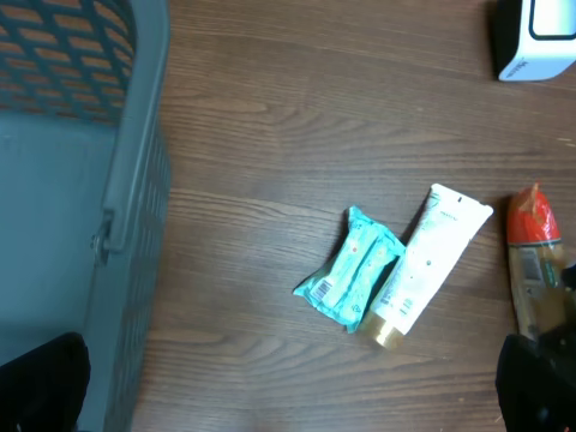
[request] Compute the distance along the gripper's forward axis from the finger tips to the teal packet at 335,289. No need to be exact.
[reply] 29 cm
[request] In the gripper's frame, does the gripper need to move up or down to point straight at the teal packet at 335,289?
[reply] down
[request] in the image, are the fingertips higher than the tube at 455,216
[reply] no
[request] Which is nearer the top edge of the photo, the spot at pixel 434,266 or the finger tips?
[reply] the spot at pixel 434,266
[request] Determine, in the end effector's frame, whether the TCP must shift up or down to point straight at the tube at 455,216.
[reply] down
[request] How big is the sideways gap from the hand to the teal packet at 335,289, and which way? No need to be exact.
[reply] right 5 cm
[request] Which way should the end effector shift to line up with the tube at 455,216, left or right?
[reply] right
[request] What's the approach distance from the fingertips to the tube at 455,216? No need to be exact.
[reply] 34 cm
